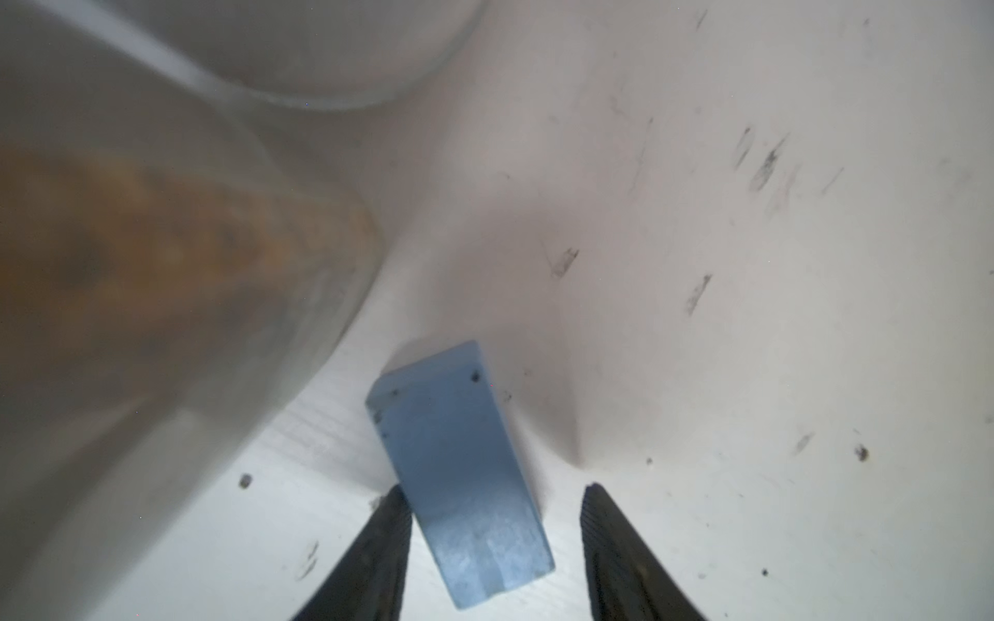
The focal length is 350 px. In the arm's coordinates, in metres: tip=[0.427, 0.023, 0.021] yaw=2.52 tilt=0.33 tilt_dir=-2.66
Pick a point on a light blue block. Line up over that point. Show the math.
Light blue block: at (457, 472)
Spot straight below the gripper: (494, 500)
Gap right in the picture ≈ -0.011 m
Gap up in the picture ≈ 0.013 m
Picture right, in the arm's axes = (cos(yaw), sin(yaw)) = (cos(2.52), sin(2.52)) = (-0.813, 0.582)
Picture up, in the arm's axes = (-sin(yaw), cos(yaw)) = (-0.582, -0.813)
Move = gap right × picture right + gap up × picture up = -0.011 × (-0.813, 0.582) + 0.013 × (-0.582, -0.813) = (0.001, -0.017) m
Goal = tip + move = (0.427, 0.023) + (0.001, -0.017) = (0.428, 0.006) m
Distance to move = √(0.001² + (-0.017)²) = 0.017 m
Lined up before the move (within 0.02 m)? 0.017 < 0.02, so yes
